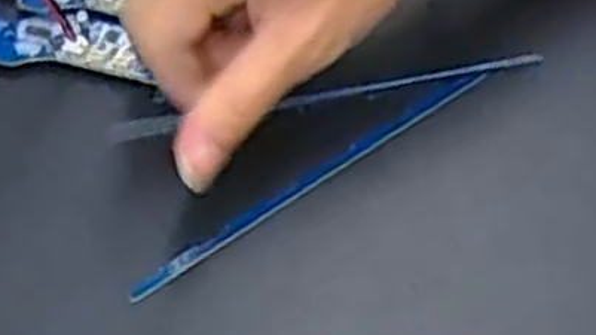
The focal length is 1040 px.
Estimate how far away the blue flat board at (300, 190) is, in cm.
35.7
